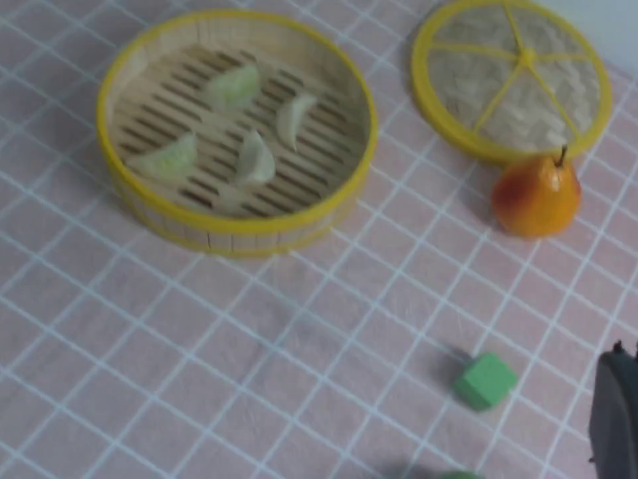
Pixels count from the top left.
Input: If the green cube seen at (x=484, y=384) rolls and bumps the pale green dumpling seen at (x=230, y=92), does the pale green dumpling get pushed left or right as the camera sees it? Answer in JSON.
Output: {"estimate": "left"}
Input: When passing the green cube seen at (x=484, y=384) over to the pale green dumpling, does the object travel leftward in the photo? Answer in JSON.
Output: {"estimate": "yes"}
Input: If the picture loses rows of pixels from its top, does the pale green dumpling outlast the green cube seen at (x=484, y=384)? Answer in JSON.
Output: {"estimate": "no"}
